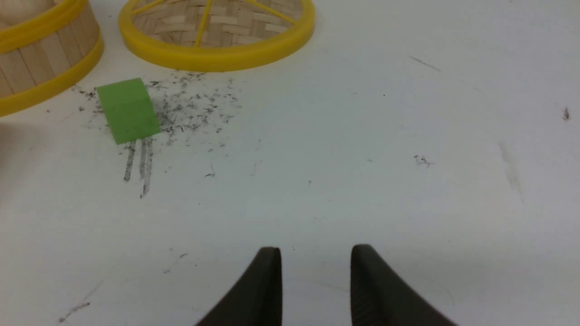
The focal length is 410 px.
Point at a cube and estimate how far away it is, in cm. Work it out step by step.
Pixel: (128, 110)
Opposite edges: (119, 82), (138, 138)
Span in the image = √((138 − 119)² + (138 − 82)²) = 59 px
Physical span ≈ 4.6 cm
Depth = focal length × physical span ÷ span in the image = 410 × 4.6 ÷ 59 = 32.0 cm
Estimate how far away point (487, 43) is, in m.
0.449
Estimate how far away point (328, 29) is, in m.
0.474
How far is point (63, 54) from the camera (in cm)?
37.0
